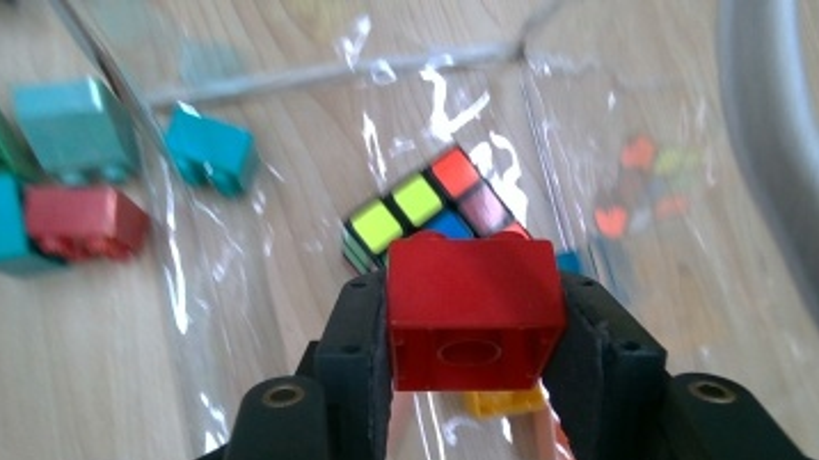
Q: I'm curious how wide the red block is. [inches]
A: Somewhere near 1.2 in.
